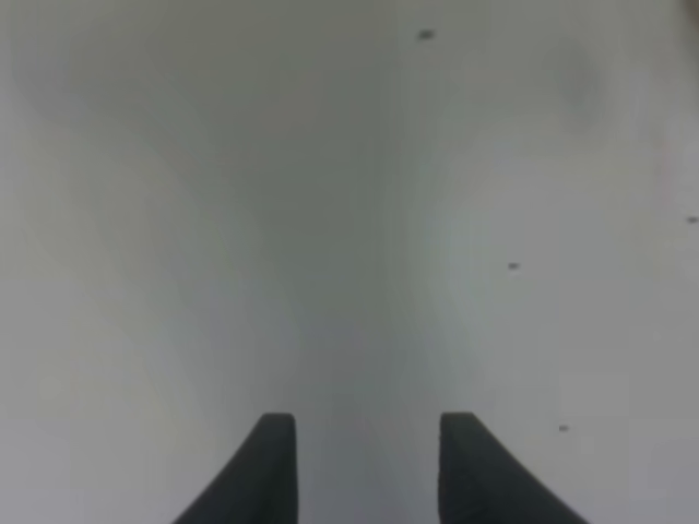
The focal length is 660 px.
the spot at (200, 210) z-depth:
0.192 meters
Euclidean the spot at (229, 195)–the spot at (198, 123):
0.022 meters
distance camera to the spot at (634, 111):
0.205 meters
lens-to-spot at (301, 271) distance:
0.200 meters
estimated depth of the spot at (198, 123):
0.187 meters
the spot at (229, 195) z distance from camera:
0.193 meters
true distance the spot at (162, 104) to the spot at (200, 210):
0.031 meters
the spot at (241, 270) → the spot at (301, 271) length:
0.018 meters
